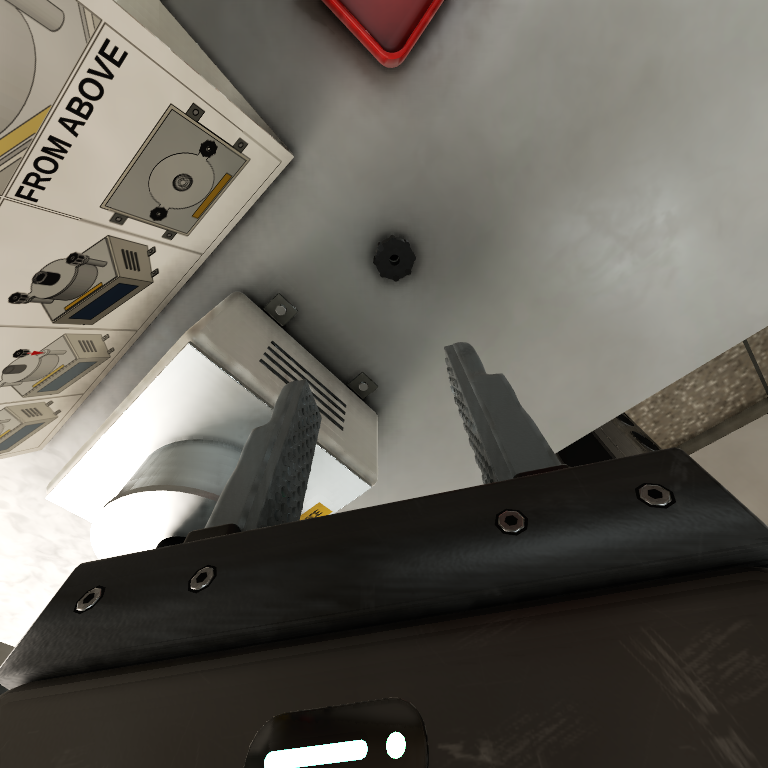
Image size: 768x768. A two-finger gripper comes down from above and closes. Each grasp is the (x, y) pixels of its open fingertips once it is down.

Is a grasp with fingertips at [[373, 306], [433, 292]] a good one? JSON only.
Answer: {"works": false, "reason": "misses"}

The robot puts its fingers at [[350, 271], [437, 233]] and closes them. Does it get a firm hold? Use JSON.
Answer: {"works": true}

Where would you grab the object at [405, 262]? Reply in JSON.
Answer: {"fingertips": [[362, 263], [426, 248]]}

